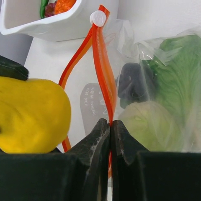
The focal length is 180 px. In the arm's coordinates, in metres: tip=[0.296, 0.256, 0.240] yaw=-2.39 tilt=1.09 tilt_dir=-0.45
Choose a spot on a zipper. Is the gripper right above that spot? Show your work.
Zipper: pixel (103, 71)
Spot straight below the gripper: (175, 120)
Error right in the picture ≈ -0.001 m
Error up in the picture ≈ 0.041 m
Picture right, in the arm's axes = (cos(yaw), sin(yaw)) = (cos(-2.39), sin(-2.39)) = (-0.731, -0.683)
Picture up, in the arm's axes = (-sin(yaw), cos(yaw)) = (0.683, -0.731)
Move = error right × picture right + error up × picture up = -0.001 × (-0.731, -0.683) + 0.041 × (0.683, -0.731) = (0.029, -0.029) m
New position = tip + move = (0.296, 0.256) + (0.029, -0.029) = (0.325, 0.227) m
Length of the move = √(0.029² + (-0.029)²) = 0.041 m
Lined up (within 0.02 m)? 0.041 ≥ 0.02, so no
